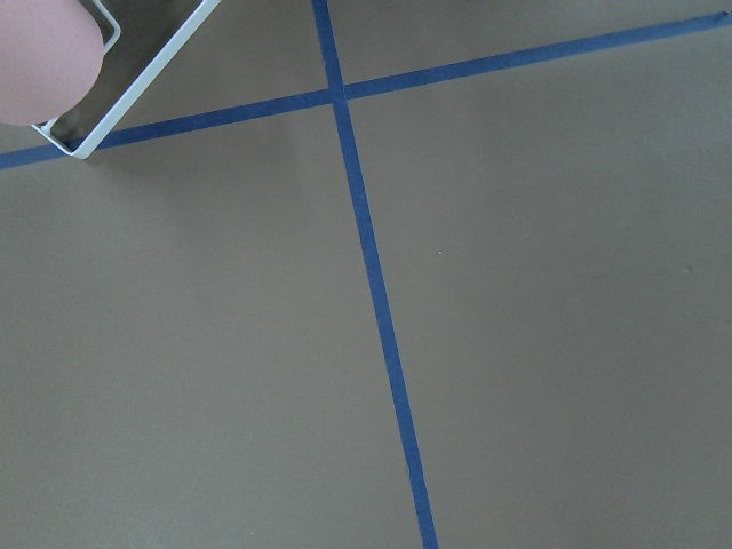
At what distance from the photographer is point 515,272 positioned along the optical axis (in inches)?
13.94

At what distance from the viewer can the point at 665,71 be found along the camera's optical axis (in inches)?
13.94

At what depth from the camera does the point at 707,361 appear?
0.36 m

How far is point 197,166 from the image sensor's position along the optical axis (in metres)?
0.34

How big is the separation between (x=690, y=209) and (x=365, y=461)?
0.903 feet

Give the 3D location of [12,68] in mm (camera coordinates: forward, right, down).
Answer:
(246, -165, -98)

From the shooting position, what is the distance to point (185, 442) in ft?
1.15

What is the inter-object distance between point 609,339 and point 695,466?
107 mm

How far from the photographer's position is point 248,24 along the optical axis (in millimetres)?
344

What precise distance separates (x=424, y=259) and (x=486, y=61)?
0.447ft

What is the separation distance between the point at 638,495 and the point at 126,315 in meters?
0.36

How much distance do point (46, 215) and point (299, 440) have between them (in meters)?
0.22

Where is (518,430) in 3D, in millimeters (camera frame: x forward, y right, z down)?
(356, 102, 102)

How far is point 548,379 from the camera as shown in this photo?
0.36 meters

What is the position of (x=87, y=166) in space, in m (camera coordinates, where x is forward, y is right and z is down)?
(0.343, -0.180, -0.072)

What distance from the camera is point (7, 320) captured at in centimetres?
34.3

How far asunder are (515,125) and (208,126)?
20.1 centimetres

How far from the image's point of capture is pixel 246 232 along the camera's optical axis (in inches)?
13.68
